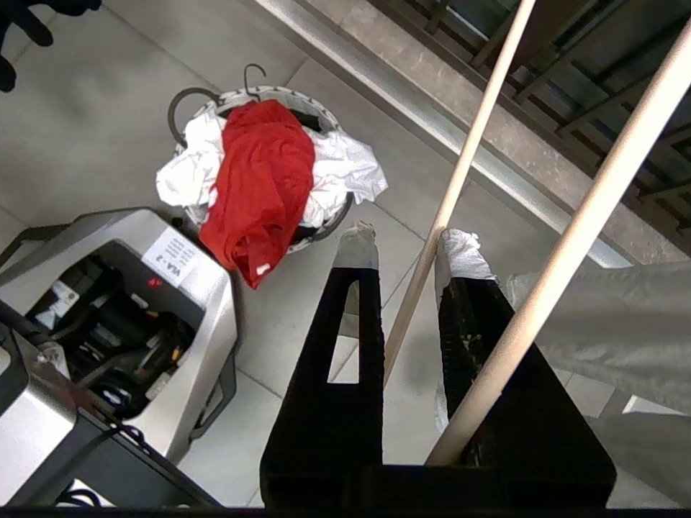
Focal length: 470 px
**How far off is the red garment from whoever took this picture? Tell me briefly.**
Close to 98.6 cm.

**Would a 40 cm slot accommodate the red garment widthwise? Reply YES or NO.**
YES

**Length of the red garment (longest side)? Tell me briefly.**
Best guess, 38.7 cm.

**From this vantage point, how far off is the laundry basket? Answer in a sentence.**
It's about 107.4 cm away.

